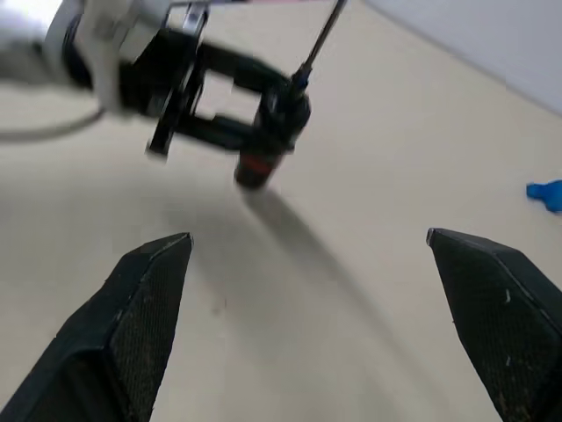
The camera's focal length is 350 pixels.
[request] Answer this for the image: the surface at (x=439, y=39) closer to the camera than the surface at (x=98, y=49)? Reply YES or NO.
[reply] NO
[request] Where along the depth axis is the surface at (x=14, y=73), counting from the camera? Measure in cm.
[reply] 21 centimetres
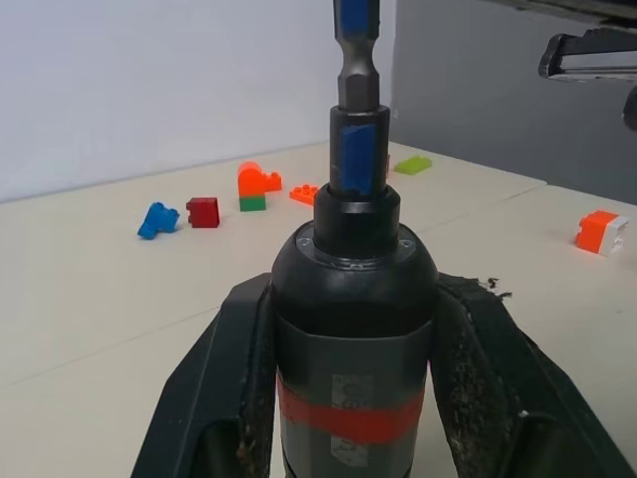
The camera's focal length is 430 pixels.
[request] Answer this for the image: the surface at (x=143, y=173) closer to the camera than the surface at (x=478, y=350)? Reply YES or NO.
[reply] NO
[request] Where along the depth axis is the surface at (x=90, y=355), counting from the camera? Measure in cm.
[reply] 28 centimetres
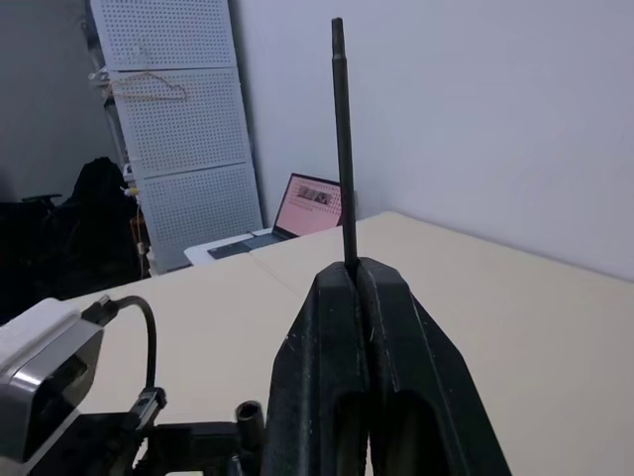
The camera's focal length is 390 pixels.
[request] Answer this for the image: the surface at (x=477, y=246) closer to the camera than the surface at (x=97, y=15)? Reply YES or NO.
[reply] YES
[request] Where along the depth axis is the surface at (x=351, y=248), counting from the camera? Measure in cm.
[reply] 10 centimetres
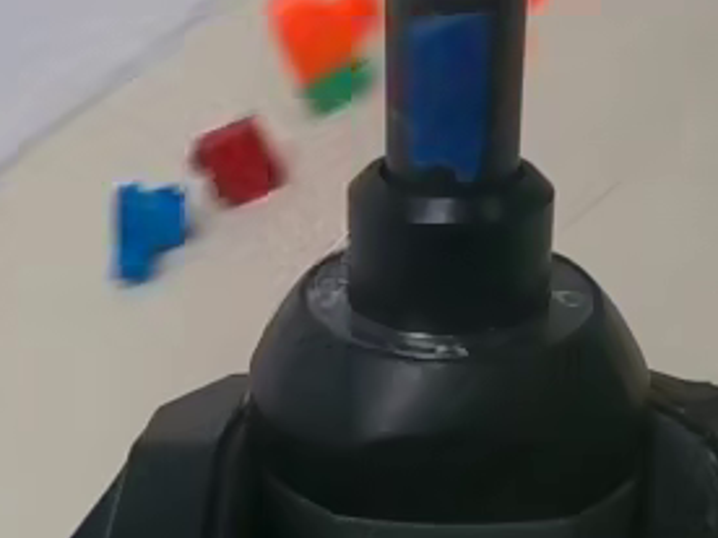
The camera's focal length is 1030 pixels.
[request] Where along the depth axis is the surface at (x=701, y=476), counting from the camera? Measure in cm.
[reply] 7 centimetres
